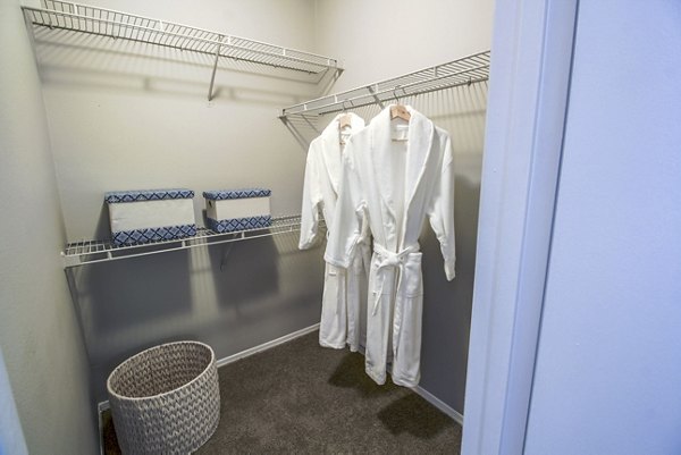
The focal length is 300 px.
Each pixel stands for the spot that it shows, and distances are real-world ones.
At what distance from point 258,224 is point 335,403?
1.02m

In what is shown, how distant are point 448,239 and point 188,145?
1.39 meters

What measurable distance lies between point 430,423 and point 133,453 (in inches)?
51.5

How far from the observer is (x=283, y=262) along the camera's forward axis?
203 centimetres

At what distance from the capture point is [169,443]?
123cm

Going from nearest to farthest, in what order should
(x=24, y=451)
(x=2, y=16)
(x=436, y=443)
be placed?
(x=24, y=451), (x=2, y=16), (x=436, y=443)

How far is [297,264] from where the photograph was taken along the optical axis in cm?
210

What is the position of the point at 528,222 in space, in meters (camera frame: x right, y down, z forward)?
(0.28, -0.01, 0.44)

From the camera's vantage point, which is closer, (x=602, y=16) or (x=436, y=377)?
(x=602, y=16)

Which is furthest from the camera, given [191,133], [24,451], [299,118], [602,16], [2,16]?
[299,118]

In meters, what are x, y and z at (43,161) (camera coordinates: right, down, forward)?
(-1.04, -0.23, 1.04)

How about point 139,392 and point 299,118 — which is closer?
point 139,392

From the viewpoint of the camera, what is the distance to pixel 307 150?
203cm

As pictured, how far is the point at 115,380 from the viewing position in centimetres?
134

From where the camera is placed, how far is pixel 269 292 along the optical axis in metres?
1.99

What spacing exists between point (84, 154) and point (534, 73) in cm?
170

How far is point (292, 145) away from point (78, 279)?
1.33m

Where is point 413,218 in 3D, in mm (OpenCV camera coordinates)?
(291, -36, 1180)

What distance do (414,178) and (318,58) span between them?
1164 millimetres

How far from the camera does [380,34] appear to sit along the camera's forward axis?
5.00 ft

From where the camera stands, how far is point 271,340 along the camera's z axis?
203 centimetres

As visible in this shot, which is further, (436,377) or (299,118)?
(299,118)

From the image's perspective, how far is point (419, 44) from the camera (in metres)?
1.35
